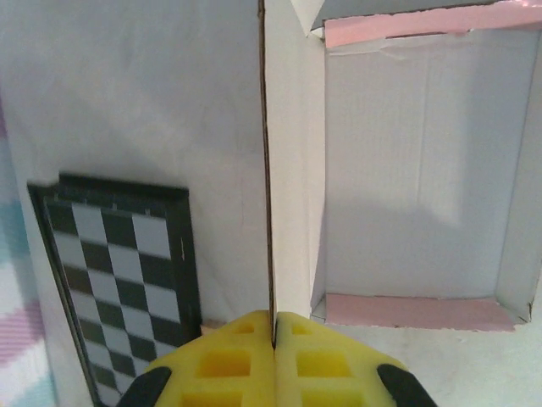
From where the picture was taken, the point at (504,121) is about twenty-two centimetres away.
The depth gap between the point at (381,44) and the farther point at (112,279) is fifteen centimetres.
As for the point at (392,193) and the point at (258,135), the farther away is the point at (258,135).
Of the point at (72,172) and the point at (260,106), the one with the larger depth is the point at (72,172).
